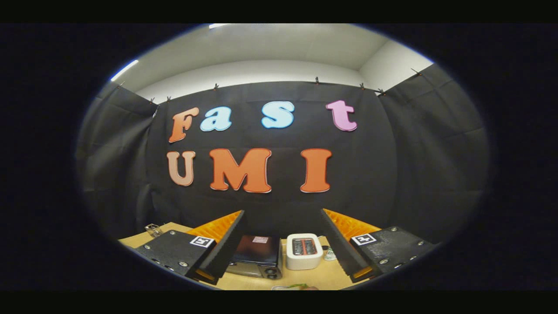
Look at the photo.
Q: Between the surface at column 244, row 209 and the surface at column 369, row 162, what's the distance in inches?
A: 34.0 inches
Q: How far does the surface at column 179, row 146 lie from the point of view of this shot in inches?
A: 35.3 inches
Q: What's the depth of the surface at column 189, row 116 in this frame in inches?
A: 36.4 inches
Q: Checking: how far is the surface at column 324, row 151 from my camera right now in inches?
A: 32.6 inches
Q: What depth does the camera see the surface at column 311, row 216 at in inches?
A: 30.9 inches
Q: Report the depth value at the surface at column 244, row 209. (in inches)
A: 31.8 inches
